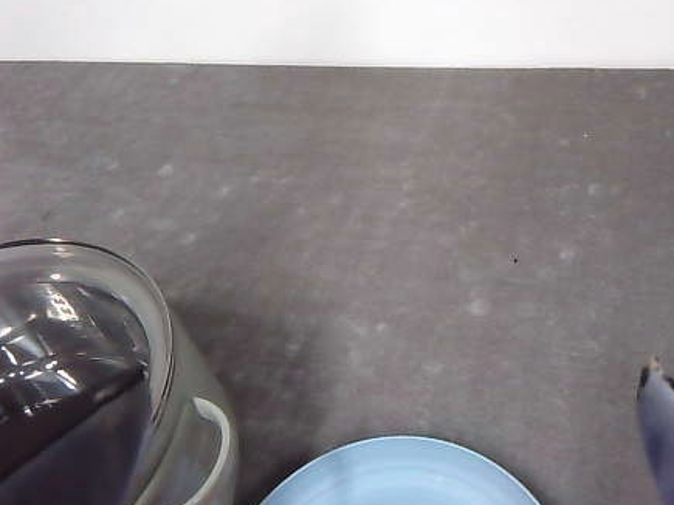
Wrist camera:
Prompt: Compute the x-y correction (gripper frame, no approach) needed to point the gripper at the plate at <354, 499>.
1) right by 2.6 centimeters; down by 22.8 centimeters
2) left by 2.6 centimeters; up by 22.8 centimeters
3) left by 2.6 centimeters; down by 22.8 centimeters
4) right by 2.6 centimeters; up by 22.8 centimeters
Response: 3

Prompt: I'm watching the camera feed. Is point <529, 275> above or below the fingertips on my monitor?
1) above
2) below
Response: 1

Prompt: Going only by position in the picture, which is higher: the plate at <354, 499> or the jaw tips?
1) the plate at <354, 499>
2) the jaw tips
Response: 2

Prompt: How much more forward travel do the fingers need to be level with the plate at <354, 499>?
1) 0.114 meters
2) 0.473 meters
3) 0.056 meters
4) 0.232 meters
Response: 4

